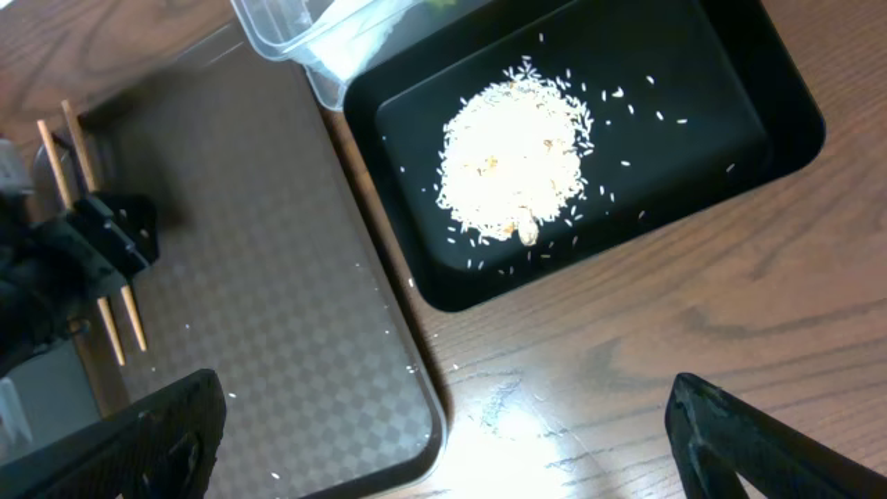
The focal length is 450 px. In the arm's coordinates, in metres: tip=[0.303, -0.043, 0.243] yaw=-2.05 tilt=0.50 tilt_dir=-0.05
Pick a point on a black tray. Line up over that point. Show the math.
Black tray: at (703, 43)
Spot straight below the gripper: (514, 301)
Error right in the picture ≈ 0.130 m
Error up in the picture ≈ 0.184 m
Picture right, in the arm's axes = (cos(yaw), sin(yaw)) = (cos(-2.05), sin(-2.05)) = (-0.461, -0.887)
Picture up, in the arm's axes = (-sin(yaw), cos(yaw)) = (0.887, -0.461)
Move = error right * picture right + error up * picture up = 0.130 * (-0.461, -0.887) + 0.184 * (0.887, -0.461) = (0.103, -0.200) m
Goal = tip + move = (0.303, -0.043) + (0.103, -0.200) = (0.406, -0.243) m
Length of the move = sqrt(0.103^2 + (-0.200)^2) = 0.225 m
Already lined up (within 0.02 m)? 0.225 >= 0.02, so no
